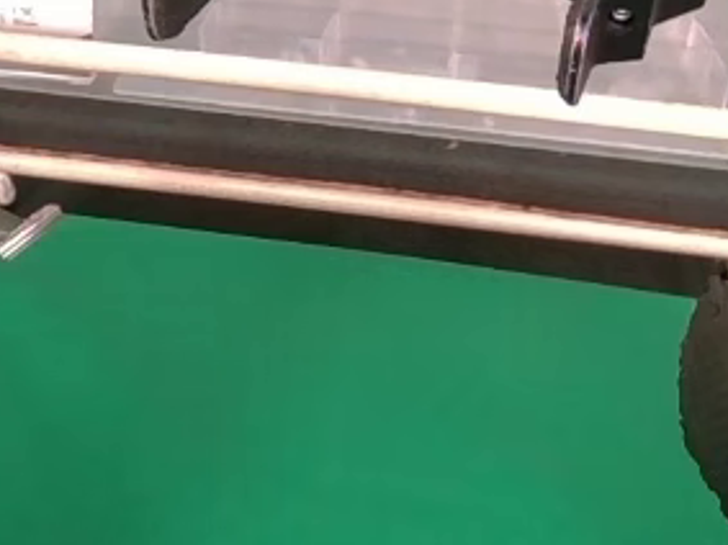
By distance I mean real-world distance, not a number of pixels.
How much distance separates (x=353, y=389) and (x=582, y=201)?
15.23 inches

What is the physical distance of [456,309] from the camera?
2.595ft

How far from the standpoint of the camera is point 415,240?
1.072m

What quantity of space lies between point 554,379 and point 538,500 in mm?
111

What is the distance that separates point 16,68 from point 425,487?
628 millimetres

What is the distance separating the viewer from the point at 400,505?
0.633 meters

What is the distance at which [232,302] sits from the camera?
77.3 cm

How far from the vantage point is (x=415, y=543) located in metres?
0.611

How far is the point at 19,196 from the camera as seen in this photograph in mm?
1113

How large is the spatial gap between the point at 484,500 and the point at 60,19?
647 mm

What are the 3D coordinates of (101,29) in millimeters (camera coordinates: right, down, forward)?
(-253, -234, 1054)

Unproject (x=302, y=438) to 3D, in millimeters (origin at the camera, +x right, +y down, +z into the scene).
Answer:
(-38, 99, 669)

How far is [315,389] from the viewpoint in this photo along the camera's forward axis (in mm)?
705

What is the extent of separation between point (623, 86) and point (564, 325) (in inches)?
15.29

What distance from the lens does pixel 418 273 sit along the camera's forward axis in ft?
2.698

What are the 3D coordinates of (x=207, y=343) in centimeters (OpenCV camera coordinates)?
(-10.5, 4.6, 73.1)

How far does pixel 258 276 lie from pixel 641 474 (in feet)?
0.959

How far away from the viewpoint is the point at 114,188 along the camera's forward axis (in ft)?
3.591
